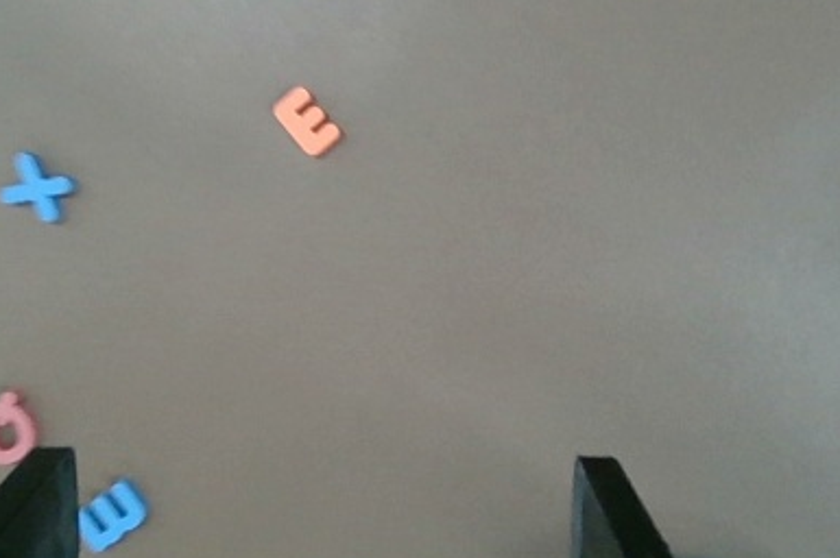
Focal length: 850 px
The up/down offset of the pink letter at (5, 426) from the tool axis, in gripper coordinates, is 9.4 cm down.
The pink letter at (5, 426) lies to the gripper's left.
